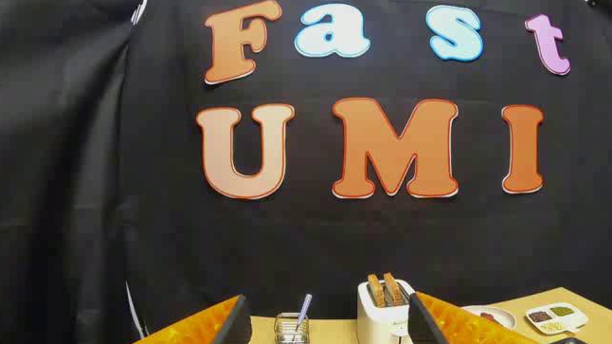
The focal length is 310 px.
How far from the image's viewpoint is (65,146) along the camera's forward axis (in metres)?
0.636

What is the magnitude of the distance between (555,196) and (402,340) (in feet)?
2.303

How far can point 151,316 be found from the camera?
78.9 centimetres

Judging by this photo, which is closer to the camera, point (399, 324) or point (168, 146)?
point (399, 324)

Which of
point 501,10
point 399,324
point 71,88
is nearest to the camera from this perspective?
point 399,324

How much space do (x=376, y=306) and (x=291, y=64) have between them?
0.706m

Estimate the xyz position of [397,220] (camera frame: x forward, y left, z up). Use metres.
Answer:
(0.759, -0.231, -0.142)

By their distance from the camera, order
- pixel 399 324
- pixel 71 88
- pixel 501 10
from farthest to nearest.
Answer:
1. pixel 501 10
2. pixel 71 88
3. pixel 399 324

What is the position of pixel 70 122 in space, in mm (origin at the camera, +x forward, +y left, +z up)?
(647, 635, 147)

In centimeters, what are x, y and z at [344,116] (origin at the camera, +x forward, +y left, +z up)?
(78.0, -9.7, 16.4)

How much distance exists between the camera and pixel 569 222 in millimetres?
716

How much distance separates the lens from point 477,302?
0.729 metres

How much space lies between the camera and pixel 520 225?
0.732 meters

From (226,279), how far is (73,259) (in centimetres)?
44.1

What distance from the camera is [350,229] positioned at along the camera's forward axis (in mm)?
767

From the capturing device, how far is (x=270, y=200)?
78.8 cm

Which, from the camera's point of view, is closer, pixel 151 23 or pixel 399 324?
pixel 399 324

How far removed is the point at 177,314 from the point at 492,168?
3.392ft

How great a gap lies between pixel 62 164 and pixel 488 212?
3.779 feet

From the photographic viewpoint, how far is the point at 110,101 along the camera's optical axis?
2.604 feet

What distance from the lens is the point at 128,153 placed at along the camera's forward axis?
2.711 feet

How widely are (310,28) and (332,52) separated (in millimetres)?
112

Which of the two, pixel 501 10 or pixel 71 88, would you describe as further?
pixel 501 10
